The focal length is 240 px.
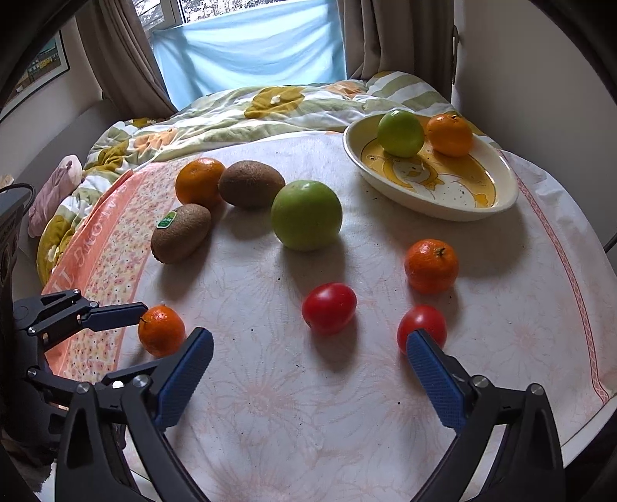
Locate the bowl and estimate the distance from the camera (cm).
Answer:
(386, 185), 17.2 cm

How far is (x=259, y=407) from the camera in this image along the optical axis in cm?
12.2

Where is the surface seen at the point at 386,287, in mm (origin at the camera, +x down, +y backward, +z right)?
(16, -159, 54)

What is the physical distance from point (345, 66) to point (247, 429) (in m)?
1.45

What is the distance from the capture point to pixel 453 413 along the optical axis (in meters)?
0.06

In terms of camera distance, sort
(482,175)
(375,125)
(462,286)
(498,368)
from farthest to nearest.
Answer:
1. (375,125)
2. (482,175)
3. (462,286)
4. (498,368)

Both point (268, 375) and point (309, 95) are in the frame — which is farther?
point (309, 95)

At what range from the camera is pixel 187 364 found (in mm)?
78

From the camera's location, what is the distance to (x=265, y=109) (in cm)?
75.9

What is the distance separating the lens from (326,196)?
0.511ft

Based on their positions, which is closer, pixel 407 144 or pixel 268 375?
pixel 268 375

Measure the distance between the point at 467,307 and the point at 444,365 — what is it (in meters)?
0.09

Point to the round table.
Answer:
[540,309]

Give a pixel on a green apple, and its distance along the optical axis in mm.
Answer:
(307, 214), 152 mm

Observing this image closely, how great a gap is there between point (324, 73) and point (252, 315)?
4.790 feet

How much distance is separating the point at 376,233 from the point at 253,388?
0.15 m

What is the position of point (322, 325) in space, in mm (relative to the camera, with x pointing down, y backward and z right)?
(35, -131, 8)

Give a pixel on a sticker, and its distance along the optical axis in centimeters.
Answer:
[166,220], 17.1 centimeters

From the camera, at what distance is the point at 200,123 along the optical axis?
0.79m

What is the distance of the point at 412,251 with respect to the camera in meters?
0.15

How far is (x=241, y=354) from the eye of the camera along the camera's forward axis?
14.3 centimetres
